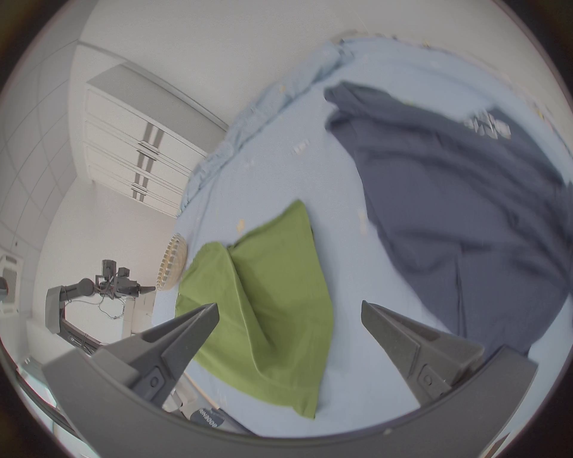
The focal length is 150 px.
**Question:** For this image, determine the depth of the spot at [234, 253]. Report lengths in inches. Format: JSON
**Answer:** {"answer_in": 11.2}

**Question:** Please report the distance between the lens and the spot at [367, 107]. Report lengths in inches. Format: JSON
**Answer:** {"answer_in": 7.4}

**Question:** What's the distance from my viewpoint to the spot at [261, 255] in inches? Format: JSON
**Answer:** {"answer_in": 10.0}

**Question:** Depth estimate for the spot at [143, 234], please. Report lengths in inches. Format: JSON
**Answer:** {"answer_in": 80.3}

**Question:** Answer this for the image: the spot at [395, 291] closer to the camera than the spot at [240, 103]? Format: JSON
**Answer:** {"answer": true}

**Question:** depth from camera for the spot at [394, 138]
Report lengths in inches. Format: JSON
**Answer:** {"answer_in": 6.4}

